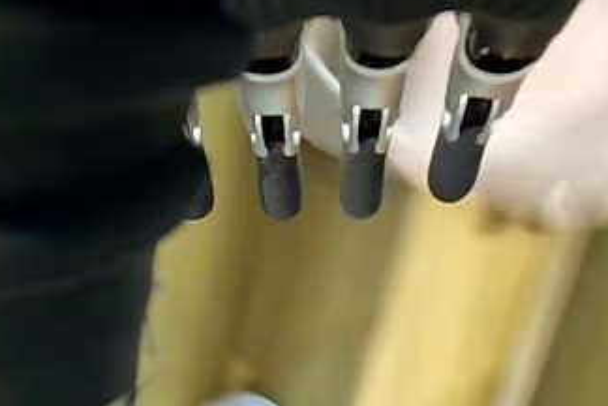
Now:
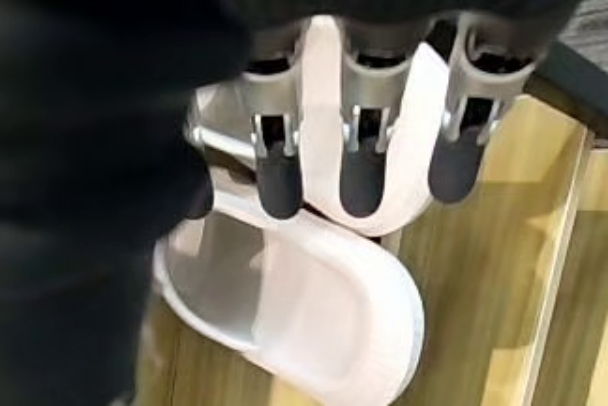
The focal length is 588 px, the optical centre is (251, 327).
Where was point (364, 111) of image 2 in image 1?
on the gripper
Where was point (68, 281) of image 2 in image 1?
on the gripper
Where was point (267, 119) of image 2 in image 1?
on the gripper
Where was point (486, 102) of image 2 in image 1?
on the gripper
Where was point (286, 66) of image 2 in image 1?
on the gripper
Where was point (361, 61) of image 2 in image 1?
on the gripper
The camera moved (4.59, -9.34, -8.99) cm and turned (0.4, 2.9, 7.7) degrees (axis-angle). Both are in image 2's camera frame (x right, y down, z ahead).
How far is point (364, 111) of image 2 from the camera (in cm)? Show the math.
Match in image 1: it moves with the camera, so can't triangulate
Depth by eye ~ 15.7 cm
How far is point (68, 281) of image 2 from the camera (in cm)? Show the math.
Match in image 1: it moves with the camera, so can't triangulate
Depth by eye ~ 4.8 cm
